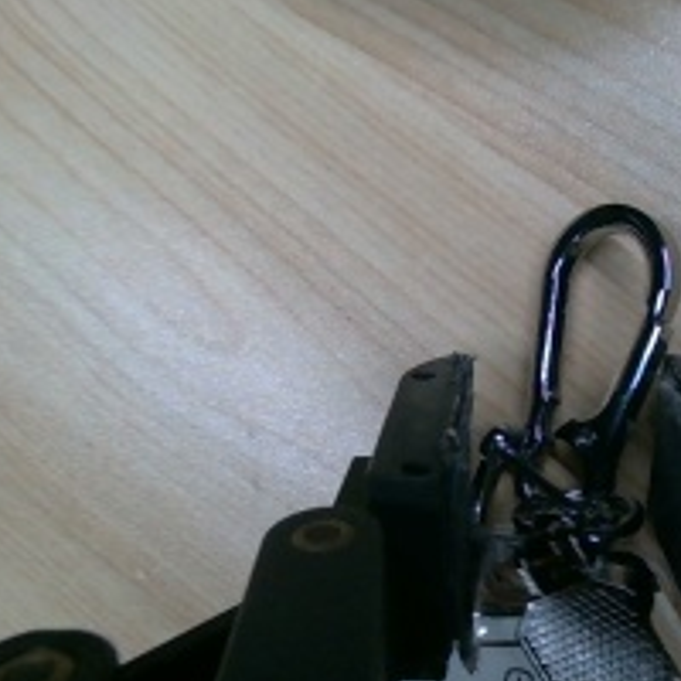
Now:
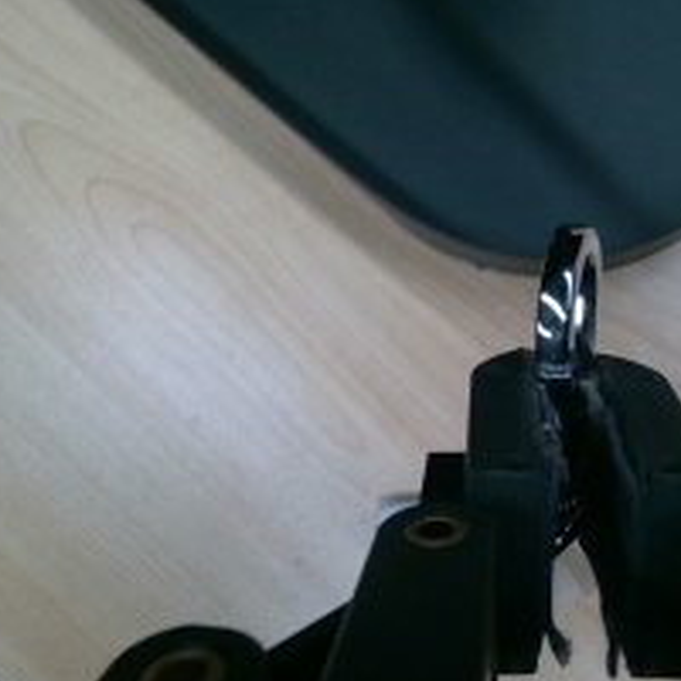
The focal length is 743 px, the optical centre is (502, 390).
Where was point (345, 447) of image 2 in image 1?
[204, 347]
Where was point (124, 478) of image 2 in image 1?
out of view
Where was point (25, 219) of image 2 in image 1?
out of view
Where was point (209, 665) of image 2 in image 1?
on the gripper
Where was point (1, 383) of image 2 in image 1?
out of view
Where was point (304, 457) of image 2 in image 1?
[130, 375]
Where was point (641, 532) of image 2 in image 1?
on the gripper
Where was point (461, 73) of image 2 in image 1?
out of view
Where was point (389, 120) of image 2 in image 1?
out of view
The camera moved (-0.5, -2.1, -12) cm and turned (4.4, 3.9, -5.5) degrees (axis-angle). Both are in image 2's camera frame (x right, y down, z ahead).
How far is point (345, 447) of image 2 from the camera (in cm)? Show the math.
Match in image 1: (204, 347)
Lens distortion: small
Corrected for the turn = (204, 347) rotated by (-4.4, -3.9, 5.5) degrees = (148, 372)
Shift in x = 148 - 345 = -197 px
Pixels from centre = 148 - 502 = -354 px
Depth = (focal length × move right - pixels from centre × move ahead) / shift = (743 × (-0.5) - (-354) × (-12)) / (-197) = (-371.5 - 4248) / (-197) = -4619.5 / (-197) = 23.4 cm
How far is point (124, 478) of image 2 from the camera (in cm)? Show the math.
Match in image 1: out of view, so can't triangulate
Depth ≈ 23.5 cm
